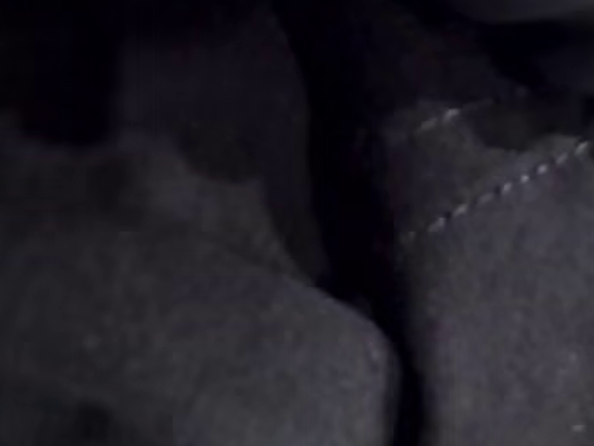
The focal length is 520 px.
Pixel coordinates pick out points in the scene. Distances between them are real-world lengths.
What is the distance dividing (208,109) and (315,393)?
0.031 m

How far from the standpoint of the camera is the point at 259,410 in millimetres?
51

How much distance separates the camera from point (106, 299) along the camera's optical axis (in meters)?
0.052

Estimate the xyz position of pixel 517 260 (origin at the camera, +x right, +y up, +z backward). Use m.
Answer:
(0.024, -0.004, -0.053)

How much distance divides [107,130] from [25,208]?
1.0 cm

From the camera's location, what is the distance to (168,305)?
5.2cm

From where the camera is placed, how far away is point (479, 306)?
0.172 feet

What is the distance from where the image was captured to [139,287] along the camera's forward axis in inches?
2.07

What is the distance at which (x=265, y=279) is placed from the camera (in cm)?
5.4

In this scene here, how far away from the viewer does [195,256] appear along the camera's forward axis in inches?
2.12

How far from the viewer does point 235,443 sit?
0.051 m

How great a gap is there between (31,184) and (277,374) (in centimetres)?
3.0

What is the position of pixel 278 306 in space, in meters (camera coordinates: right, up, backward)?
(-0.002, -0.008, -0.053)

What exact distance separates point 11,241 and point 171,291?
0.015 m

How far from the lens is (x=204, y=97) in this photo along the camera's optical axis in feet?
0.190

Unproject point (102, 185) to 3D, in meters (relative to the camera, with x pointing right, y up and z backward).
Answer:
(-0.018, 0.004, -0.056)

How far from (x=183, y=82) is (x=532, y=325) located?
45 mm
